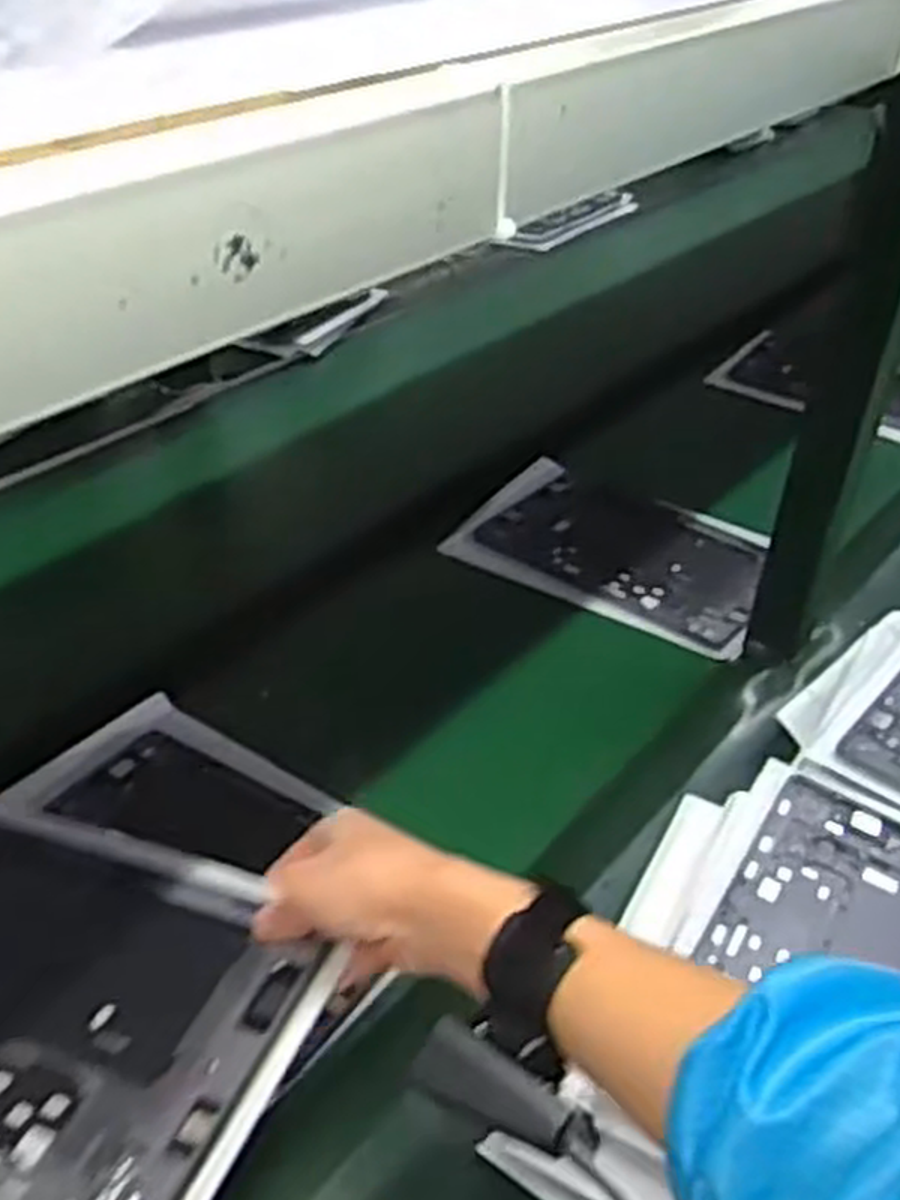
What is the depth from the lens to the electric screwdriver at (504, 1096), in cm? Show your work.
Edge pixels: (428, 1036), (592, 1151)
Actual size across the line of sight ≈ 8.1 cm
Apparent size = √((592 - 428)² + (1151 - 1036)²) = 200 px
Focal length ≈ 1150 px
Distance = focal length × actual size / apparent size = 1150 × 8.1 / 200 = 46.6 cm
